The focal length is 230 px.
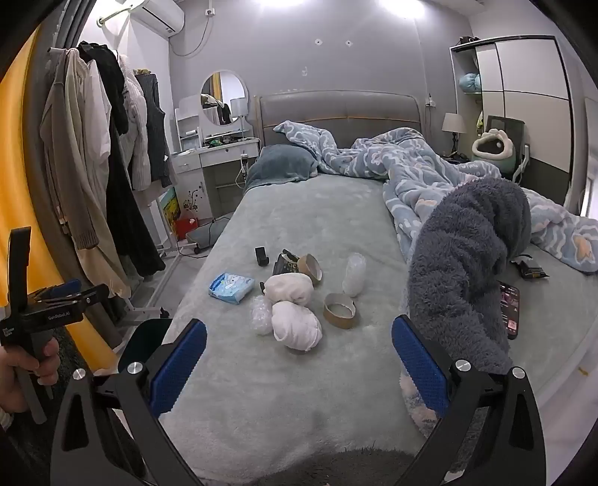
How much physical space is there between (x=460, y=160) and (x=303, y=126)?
4.989 ft

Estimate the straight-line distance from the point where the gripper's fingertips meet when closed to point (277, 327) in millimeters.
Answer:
139

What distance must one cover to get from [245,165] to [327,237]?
1.36 meters

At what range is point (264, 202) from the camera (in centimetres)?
85.8

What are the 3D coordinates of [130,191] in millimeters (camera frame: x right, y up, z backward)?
(-614, 222, -654)

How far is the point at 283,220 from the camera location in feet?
2.19

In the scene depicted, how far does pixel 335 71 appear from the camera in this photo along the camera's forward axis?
1587 millimetres

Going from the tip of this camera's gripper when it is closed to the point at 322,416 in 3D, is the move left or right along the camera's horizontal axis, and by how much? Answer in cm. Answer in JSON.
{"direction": "right", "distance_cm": 2.3}

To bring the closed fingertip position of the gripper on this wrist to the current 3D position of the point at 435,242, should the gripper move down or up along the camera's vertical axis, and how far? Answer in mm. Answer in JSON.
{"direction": "up", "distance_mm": 46}

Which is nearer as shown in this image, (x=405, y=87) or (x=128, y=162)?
(x=128, y=162)

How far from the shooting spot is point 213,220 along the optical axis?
1.70 metres

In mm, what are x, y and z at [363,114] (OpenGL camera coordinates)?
(560, 1172, -1656)

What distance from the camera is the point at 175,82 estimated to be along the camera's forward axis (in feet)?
4.87

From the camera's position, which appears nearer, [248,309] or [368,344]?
[368,344]

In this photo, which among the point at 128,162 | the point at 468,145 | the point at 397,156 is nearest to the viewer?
the point at 397,156

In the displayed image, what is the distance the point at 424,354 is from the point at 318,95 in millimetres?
2076

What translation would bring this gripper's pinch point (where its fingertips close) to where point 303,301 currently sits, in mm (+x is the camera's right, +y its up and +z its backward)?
(6, -30, -179)

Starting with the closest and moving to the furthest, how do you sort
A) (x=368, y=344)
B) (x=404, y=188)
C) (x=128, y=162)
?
1. (x=368, y=344)
2. (x=404, y=188)
3. (x=128, y=162)

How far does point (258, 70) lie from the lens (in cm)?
154.8

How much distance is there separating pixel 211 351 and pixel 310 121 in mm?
1847

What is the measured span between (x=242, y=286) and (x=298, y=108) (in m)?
1.77

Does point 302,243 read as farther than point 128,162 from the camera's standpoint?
No

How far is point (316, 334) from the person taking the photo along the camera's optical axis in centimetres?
26.3

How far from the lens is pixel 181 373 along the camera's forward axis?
0.253ft

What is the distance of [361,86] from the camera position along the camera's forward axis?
5.421 ft

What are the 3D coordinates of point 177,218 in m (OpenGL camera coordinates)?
(-1.010, 0.284, -1.718)

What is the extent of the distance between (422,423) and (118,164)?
101.0 centimetres
